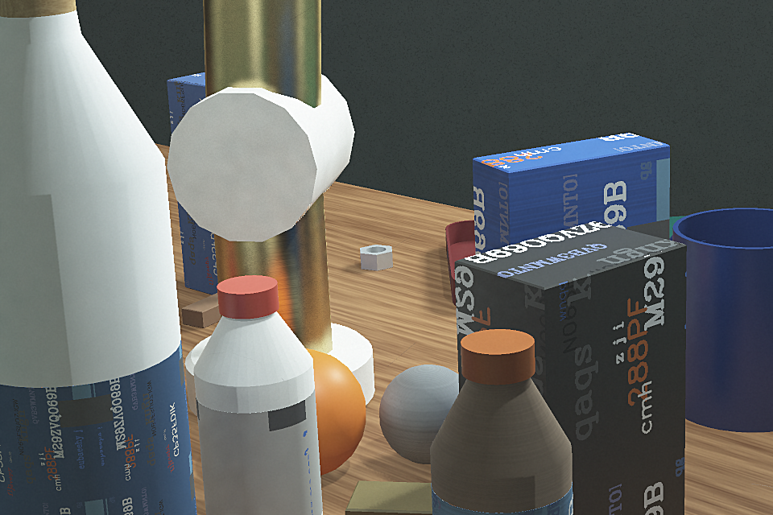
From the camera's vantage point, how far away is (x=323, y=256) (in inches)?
38.02

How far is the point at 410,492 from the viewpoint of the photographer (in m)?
0.812

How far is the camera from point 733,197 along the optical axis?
11.860 feet

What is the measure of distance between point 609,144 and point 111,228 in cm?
31.9

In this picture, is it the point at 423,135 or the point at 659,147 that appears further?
the point at 423,135

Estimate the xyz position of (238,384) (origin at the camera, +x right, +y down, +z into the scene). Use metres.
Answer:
(-0.072, 0.062, 0.765)

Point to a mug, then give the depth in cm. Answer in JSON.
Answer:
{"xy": [729, 318], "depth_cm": 90.5}

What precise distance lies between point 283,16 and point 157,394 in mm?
332

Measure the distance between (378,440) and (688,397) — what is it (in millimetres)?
187

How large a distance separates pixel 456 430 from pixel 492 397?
0.021 metres

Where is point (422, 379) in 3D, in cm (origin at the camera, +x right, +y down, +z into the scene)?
(2.0, 6.8, 87.9)

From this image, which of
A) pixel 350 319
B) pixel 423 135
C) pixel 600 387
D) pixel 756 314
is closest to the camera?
pixel 600 387

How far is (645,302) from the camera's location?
2.410 ft

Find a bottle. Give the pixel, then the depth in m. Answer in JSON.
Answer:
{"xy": [500, 437], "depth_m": 0.629}

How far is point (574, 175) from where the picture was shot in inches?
31.44

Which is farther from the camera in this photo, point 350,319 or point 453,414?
point 350,319

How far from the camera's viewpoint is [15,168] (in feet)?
1.946

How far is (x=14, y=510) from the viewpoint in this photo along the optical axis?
2.084ft

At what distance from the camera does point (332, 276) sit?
49.32 inches
